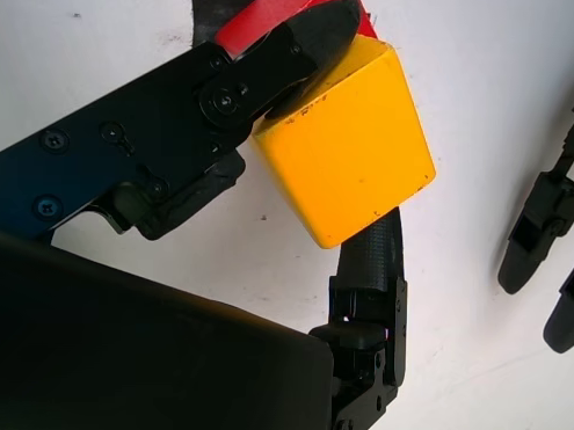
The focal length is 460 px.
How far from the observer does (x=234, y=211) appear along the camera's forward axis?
0.800 feet

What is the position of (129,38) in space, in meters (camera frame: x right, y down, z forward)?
(-0.064, -0.072, 0.189)

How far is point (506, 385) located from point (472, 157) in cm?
27.7

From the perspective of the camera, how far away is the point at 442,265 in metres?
0.325

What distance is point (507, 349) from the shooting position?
0.412 meters

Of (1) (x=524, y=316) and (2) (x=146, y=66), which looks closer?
(2) (x=146, y=66)

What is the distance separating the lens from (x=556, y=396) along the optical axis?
0.498 metres

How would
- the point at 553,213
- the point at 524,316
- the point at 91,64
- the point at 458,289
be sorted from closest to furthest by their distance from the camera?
the point at 91,64, the point at 553,213, the point at 458,289, the point at 524,316

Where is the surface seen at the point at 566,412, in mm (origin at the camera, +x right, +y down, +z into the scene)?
(335, 237, 528)

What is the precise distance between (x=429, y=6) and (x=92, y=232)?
201 mm

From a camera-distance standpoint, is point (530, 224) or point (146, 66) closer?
point (146, 66)

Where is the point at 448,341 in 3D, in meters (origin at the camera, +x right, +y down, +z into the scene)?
(0.134, 0.105, 0.371)

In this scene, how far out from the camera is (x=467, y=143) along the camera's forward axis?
0.922ft

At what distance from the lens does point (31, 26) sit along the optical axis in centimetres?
17.5

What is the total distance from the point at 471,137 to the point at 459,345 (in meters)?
0.192

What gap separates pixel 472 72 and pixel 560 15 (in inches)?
2.50

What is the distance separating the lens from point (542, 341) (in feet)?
1.408

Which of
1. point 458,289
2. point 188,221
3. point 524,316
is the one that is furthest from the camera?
point 524,316

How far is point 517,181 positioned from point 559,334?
10.6 cm

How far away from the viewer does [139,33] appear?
189 millimetres

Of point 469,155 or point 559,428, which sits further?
point 559,428

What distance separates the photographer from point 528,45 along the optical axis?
26.4cm

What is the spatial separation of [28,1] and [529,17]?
0.248 meters
